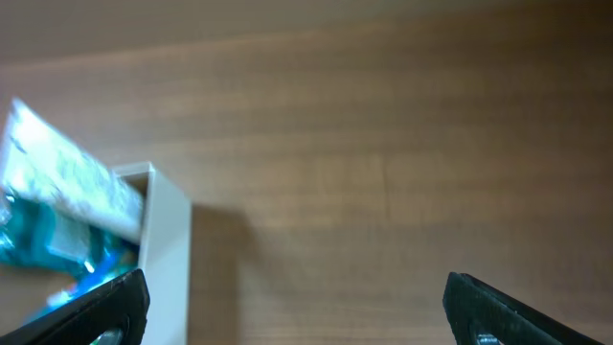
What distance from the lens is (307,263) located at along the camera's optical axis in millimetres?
368

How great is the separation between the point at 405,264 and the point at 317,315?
115 mm

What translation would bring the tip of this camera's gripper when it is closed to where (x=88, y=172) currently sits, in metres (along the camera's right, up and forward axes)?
(-0.196, 0.035, 0.187)

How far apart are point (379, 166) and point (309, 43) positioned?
0.278m

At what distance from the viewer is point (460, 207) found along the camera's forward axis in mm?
381

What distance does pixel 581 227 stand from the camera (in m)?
0.354

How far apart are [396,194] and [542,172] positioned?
7.38 inches

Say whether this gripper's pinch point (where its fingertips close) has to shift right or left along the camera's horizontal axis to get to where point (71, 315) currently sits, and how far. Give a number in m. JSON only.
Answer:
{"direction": "left", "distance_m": 0.048}

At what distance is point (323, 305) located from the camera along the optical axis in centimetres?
34.4

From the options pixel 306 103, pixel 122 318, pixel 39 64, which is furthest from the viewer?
pixel 39 64

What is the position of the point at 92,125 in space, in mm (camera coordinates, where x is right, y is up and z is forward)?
(-356, 79, 519)

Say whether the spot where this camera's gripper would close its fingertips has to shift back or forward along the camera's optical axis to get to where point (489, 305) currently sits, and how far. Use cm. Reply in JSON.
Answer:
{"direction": "back", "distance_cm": 2.1}

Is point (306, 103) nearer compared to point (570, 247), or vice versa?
point (570, 247)

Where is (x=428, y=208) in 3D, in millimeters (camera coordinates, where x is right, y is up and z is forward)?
(155, -46, 385)

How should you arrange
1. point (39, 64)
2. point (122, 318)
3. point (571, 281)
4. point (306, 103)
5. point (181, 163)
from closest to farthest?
point (122, 318) → point (571, 281) → point (181, 163) → point (306, 103) → point (39, 64)

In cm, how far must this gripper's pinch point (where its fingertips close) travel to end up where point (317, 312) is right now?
27.4

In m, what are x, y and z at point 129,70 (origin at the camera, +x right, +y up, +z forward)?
(-0.326, 0.190, 0.578)

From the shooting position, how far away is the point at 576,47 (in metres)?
0.488

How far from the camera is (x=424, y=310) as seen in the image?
0.330 metres

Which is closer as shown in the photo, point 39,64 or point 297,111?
point 297,111

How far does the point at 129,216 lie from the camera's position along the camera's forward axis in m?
0.324

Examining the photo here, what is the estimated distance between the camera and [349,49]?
54.1 cm

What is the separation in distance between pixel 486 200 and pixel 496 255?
0.068 m

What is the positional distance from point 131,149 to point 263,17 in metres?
0.320

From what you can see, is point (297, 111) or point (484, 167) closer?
point (484, 167)

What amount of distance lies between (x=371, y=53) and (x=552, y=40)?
0.291m

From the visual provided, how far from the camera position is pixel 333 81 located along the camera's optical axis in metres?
0.506
